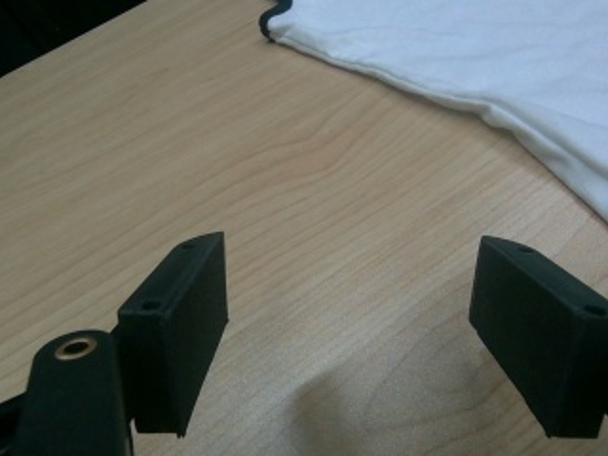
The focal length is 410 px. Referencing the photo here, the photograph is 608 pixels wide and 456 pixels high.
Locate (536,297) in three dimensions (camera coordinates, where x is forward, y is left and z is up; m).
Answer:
(0.071, -0.041, -0.012)

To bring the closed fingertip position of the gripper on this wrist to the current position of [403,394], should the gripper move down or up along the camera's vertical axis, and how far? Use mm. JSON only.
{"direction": "down", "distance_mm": 36}

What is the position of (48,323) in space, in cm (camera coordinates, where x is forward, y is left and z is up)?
(16.8, 10.4, -3.9)

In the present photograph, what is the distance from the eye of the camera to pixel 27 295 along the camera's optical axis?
0.605 feet

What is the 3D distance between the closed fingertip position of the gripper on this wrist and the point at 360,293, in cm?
2.3

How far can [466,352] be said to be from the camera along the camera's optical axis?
0.11 meters

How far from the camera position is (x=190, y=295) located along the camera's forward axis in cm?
7.8

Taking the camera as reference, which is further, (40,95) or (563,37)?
(40,95)

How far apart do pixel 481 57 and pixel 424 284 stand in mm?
121

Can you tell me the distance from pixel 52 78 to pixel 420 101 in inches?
13.47

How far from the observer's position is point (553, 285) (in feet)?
0.23

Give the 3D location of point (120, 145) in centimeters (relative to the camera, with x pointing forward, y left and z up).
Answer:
(24.7, 10.9, 4.9)

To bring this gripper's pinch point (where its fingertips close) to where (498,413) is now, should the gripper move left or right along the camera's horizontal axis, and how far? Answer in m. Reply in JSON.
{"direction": "right", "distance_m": 0.036}

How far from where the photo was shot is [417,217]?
143 mm

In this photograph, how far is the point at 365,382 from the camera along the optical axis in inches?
4.45

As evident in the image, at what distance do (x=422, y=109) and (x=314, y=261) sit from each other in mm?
87

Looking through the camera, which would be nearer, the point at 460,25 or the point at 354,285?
the point at 354,285

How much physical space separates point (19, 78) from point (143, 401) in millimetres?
447

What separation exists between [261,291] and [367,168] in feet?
0.22

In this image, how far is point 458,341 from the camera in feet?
0.37

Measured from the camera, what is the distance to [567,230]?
0.12 m

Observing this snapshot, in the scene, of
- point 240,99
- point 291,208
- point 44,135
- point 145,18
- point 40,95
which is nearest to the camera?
point 291,208

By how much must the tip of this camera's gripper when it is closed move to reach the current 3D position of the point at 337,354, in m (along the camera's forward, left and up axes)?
(0.007, 0.001, -0.029)

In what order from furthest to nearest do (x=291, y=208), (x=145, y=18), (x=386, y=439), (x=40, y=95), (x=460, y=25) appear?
(x=145, y=18)
(x=40, y=95)
(x=460, y=25)
(x=291, y=208)
(x=386, y=439)

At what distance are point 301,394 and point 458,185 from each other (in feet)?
0.29

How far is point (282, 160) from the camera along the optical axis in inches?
7.39

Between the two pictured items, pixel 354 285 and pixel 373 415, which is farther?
pixel 354 285
